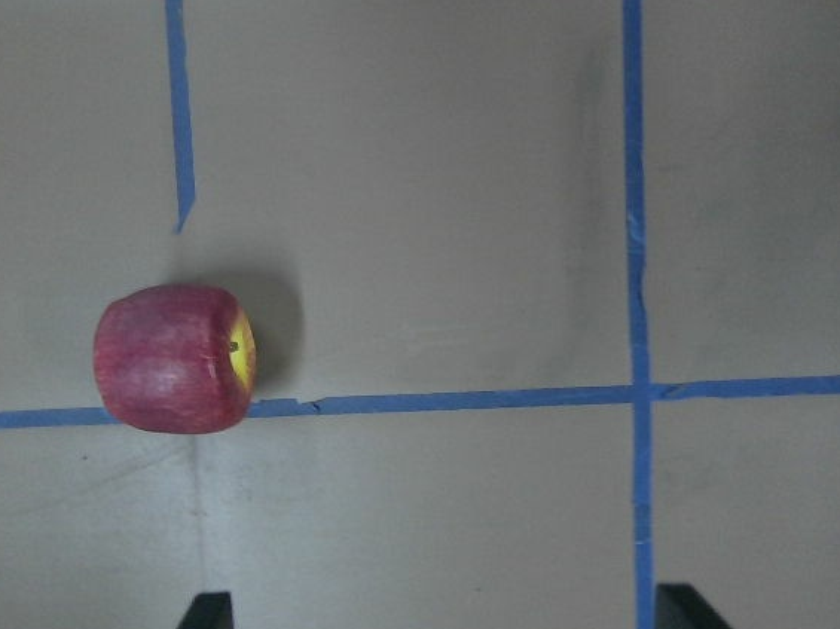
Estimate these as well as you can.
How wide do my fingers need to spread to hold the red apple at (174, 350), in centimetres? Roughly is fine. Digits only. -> 8
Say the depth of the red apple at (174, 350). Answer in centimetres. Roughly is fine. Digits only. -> 32
